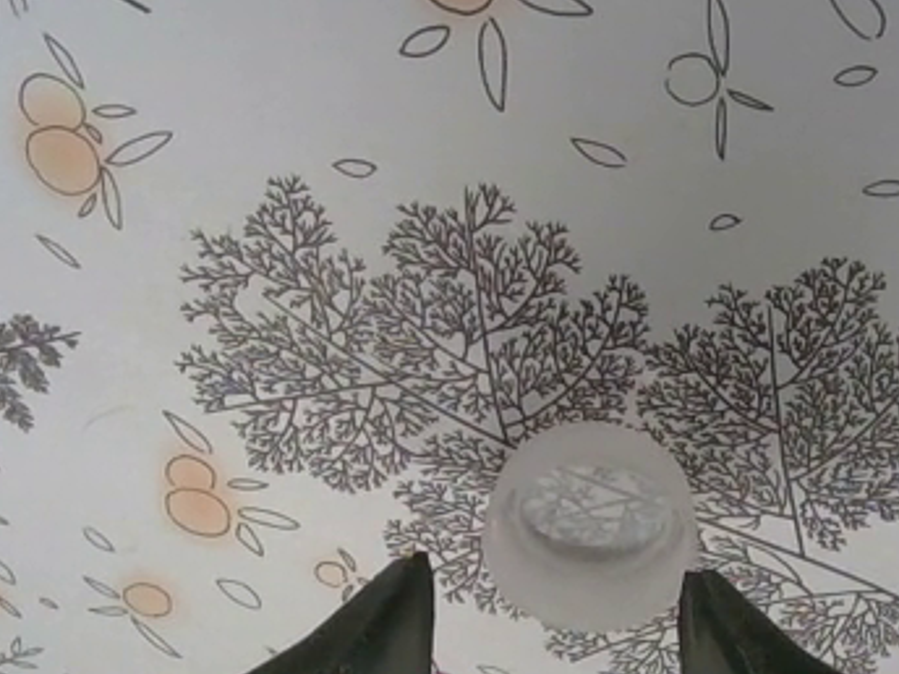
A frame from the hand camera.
- the small white bottle cap width across (centimetres): 3.4
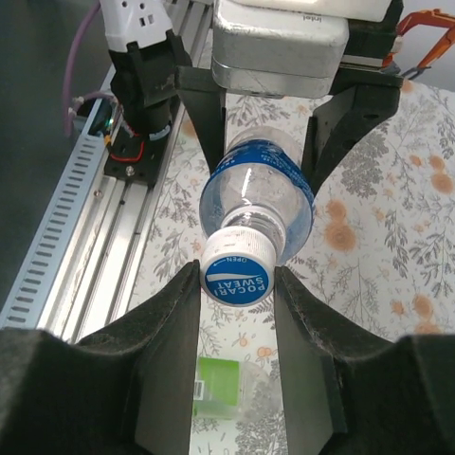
- the cap width across (centimetres): 2.7
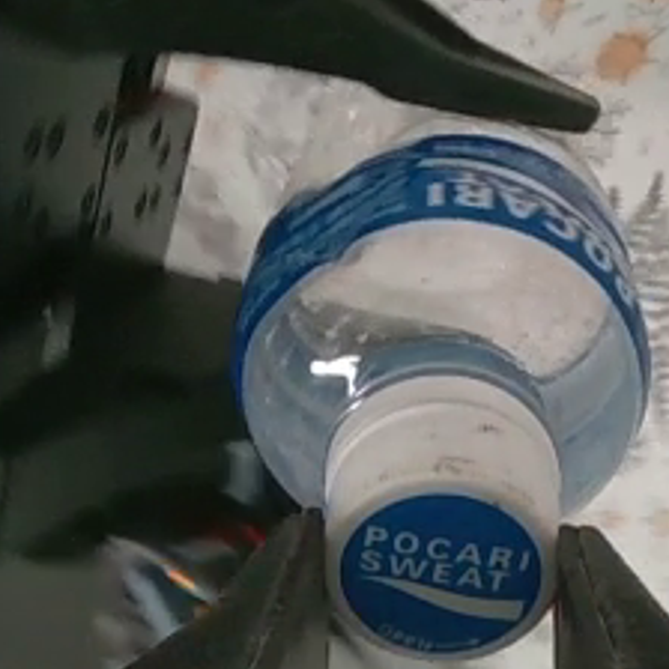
- the white cap width across (centimetres): 2.7
